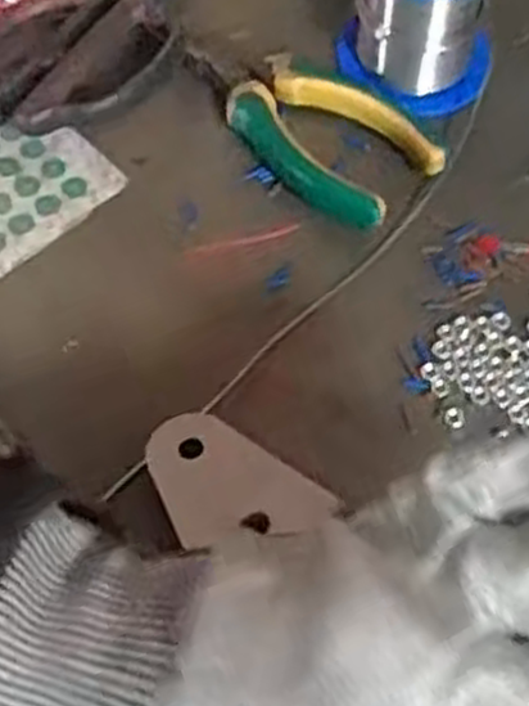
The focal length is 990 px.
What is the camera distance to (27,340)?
36.4 centimetres

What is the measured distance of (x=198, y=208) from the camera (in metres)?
0.388

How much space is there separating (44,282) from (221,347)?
2.82 inches

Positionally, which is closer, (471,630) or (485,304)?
(471,630)

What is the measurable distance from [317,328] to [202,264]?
0.050 m

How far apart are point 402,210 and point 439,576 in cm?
21.6

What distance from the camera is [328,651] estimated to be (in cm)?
17.7

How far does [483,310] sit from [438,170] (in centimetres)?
5.9

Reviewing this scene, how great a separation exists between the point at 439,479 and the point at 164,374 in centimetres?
16.6

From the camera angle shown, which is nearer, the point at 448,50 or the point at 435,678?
the point at 435,678

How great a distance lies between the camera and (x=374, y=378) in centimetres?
35.2

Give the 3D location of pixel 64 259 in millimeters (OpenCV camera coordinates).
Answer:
(-74, -34, 383)

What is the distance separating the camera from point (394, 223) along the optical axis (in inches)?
15.05

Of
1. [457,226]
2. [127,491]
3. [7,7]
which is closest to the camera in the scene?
[127,491]

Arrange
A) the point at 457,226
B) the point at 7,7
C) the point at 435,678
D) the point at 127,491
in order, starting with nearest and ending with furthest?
the point at 435,678
the point at 127,491
the point at 457,226
the point at 7,7

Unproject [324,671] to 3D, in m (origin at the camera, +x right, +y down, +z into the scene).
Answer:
(0.011, 0.058, 0.175)

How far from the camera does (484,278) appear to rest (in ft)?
1.222

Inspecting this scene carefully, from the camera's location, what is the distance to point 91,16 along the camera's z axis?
41.7cm

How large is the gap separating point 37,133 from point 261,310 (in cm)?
10.9

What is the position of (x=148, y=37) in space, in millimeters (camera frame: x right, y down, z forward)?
(-45, -124, 415)

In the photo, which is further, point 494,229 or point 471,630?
point 494,229

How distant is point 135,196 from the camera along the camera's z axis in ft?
1.298

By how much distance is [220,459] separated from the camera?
325 mm
